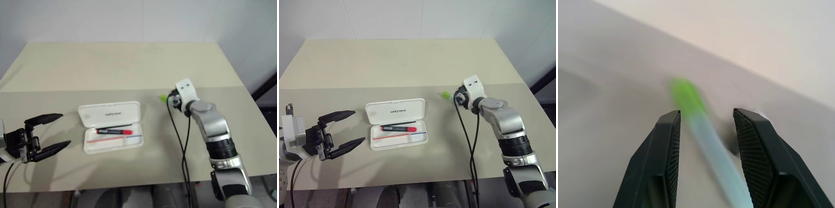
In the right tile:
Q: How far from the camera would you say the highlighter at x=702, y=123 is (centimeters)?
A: roughly 16.8 centimeters
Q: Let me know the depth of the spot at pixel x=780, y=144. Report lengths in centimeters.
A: roughly 6.4 centimeters
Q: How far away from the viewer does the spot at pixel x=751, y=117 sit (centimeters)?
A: roughly 7.9 centimeters
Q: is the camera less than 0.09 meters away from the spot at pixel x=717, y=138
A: no
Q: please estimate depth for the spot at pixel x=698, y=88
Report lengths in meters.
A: roughly 0.189 meters
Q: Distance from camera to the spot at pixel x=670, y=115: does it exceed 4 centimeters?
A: yes
